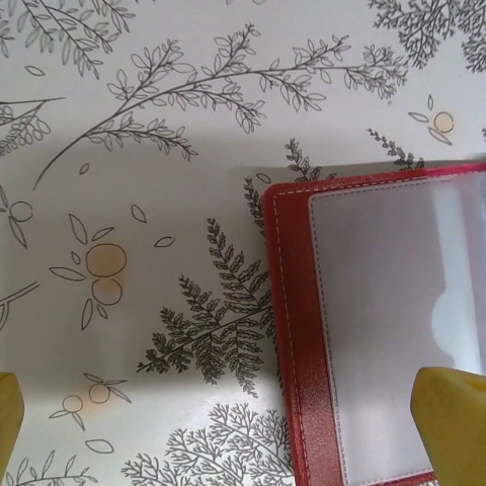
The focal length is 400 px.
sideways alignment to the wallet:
6.4 cm right.
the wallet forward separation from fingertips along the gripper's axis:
4.8 cm.
